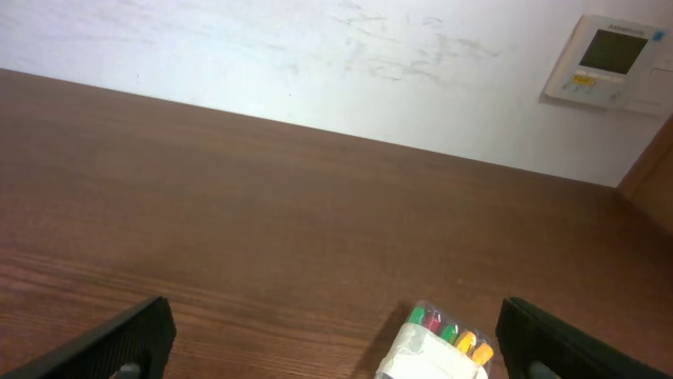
Q1. I'd like the distance from the camera to the point at (110, 119). Give it in inches.
A1. Around 20.2 inches

Q2. I need the depth offset of the point at (466, 173) relative to the point at (121, 320), please. Give it in inches.
A2. Around 20.4 inches

Q3. When you look at this picture and think about how far things are from the camera, which would you say is nearer, the point at (24, 231) or the point at (409, 344)?
A3. The point at (409, 344)

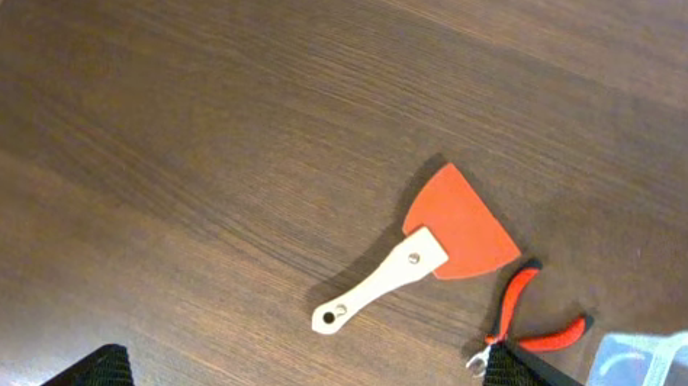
Q4. I'd like the distance from the camera to the point at (436, 301). Give it in inches.
A4. Around 16.4 inches

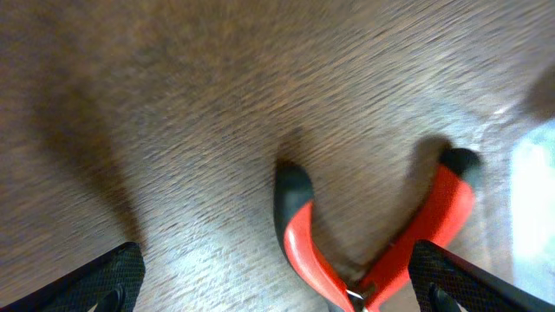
Q5. I'd like the distance from the camera to the point at (16, 211). Give it in inches.
A5. Around 3.4 inches

